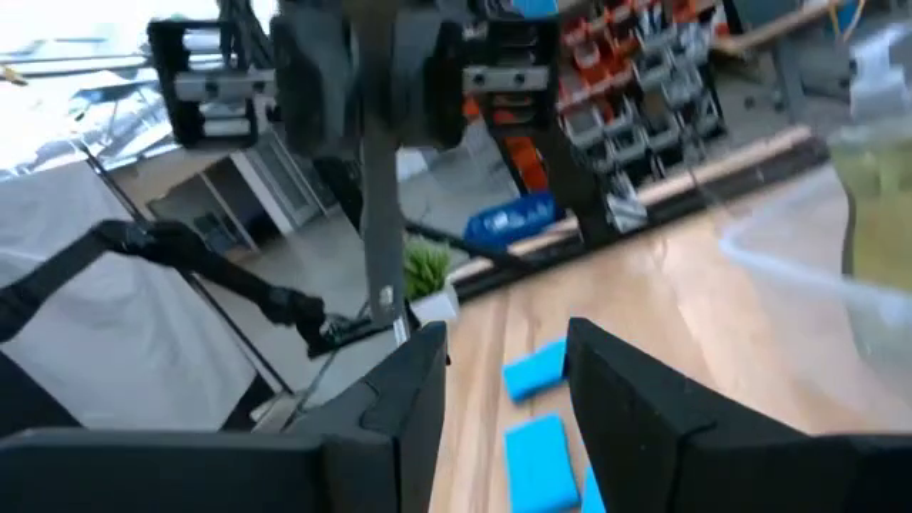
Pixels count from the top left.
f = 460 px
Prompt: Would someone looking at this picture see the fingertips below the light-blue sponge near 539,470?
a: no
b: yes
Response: a

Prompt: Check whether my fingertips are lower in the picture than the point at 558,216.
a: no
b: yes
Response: b

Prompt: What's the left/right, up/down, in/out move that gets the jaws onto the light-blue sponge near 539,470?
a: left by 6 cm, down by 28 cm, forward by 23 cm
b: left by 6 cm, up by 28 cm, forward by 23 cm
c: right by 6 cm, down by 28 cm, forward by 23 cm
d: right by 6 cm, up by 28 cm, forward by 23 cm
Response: c

